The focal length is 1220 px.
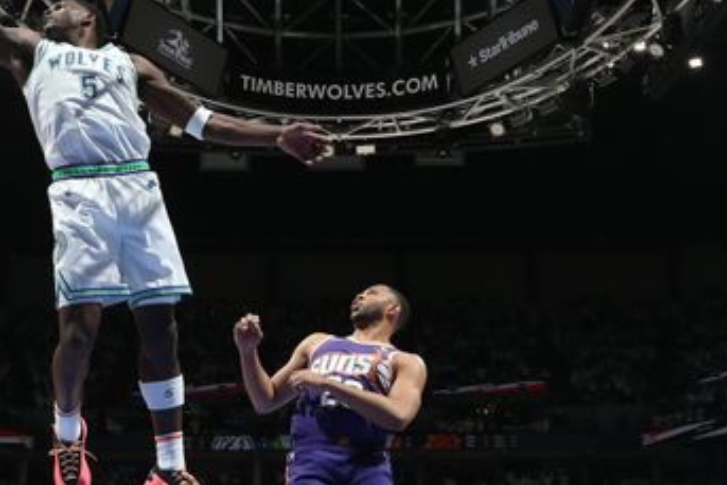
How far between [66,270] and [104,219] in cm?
25

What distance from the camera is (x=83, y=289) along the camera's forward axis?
4.70 metres

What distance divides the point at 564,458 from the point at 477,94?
57.3 feet

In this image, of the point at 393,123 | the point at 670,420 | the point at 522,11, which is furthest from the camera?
the point at 670,420

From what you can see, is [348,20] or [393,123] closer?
[393,123]

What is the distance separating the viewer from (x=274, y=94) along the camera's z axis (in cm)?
1702

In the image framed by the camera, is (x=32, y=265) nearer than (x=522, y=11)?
No

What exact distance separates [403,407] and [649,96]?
13244mm

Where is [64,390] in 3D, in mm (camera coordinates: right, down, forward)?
(-1227, 609, 4959)

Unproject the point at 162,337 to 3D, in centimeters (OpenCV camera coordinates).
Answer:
(-84, 40, 507)

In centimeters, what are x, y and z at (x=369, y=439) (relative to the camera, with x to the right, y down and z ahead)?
(3, 93, 574)

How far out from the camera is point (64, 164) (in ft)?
15.7

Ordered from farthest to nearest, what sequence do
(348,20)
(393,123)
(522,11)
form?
1. (348,20)
2. (393,123)
3. (522,11)

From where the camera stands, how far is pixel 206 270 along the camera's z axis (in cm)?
3526

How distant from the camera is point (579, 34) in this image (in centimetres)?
1581

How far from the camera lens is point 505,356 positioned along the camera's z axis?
3323 centimetres

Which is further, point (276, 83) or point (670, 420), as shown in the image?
point (670, 420)

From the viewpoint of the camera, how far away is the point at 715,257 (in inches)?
1376

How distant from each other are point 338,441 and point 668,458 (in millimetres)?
28329

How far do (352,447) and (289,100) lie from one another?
11.7 metres

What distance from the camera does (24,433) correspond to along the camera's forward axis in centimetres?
3063

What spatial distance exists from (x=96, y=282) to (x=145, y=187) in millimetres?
433

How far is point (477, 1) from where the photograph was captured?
22.0 meters
